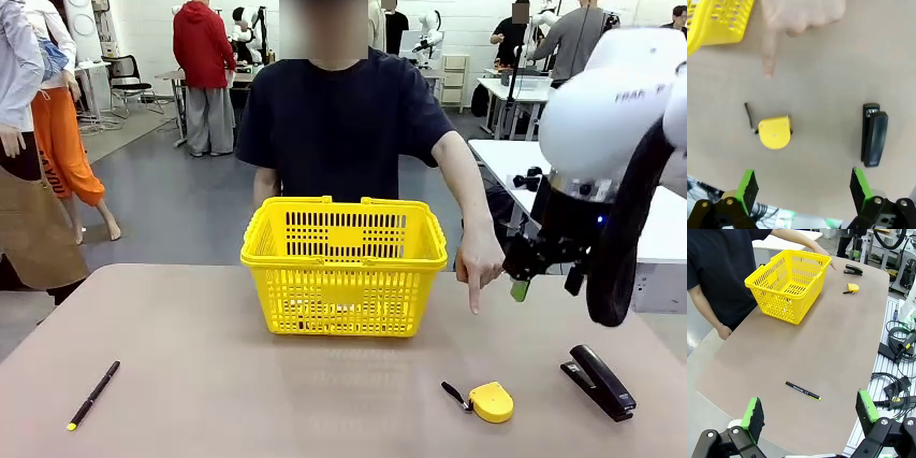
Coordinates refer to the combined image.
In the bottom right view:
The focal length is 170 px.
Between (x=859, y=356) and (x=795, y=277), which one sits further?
(x=795, y=277)

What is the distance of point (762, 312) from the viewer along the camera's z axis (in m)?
0.785

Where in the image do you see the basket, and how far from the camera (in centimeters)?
(788,284), 89.9 centimeters

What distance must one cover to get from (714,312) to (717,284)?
178 millimetres

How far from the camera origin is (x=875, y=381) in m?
0.725

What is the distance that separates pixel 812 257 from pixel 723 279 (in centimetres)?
43.3

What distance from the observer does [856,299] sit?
844 mm

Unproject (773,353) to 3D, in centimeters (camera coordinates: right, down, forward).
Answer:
(-10.7, 3.9, 65.6)

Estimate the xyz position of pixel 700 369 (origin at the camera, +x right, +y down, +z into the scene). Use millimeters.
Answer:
(-1060, 276, 1579)

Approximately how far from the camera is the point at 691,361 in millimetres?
1647

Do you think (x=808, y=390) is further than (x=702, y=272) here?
No

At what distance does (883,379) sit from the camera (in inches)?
28.83

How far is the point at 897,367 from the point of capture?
77.5 cm

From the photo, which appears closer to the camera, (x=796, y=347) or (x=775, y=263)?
(x=796, y=347)

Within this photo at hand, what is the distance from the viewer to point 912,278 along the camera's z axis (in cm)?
219.0

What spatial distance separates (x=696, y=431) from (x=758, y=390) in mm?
1192

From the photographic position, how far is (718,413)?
1326mm

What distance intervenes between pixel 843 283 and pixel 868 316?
0.882 feet
